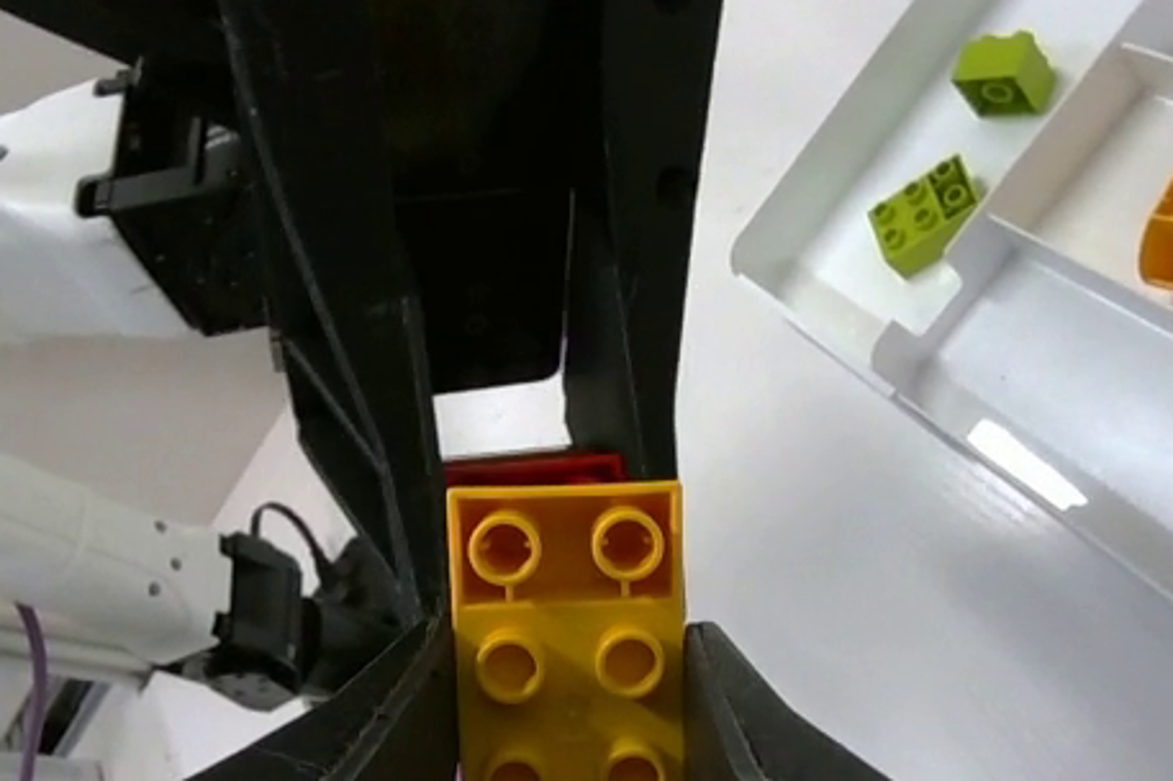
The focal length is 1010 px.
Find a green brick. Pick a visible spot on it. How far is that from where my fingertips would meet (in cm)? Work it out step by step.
Where the fingertips would meet: at (573, 639), depth ≈ 14.9 cm
Green brick: at (1004, 73), depth ≈ 42.8 cm
Forward = object depth − fingertip depth = 42.8 − 14.9 = 27.9 cm
Right of the fingertips ≈ 17.4 cm
Down from the fingertips ≈ -20.6 cm
Distance = √(forward² + right² + down²) = √(27.9² + 17.4² + (-20.6)²) = 38.8 cm
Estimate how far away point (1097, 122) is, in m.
0.411
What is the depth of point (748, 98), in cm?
58.1
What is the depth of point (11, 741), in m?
1.093
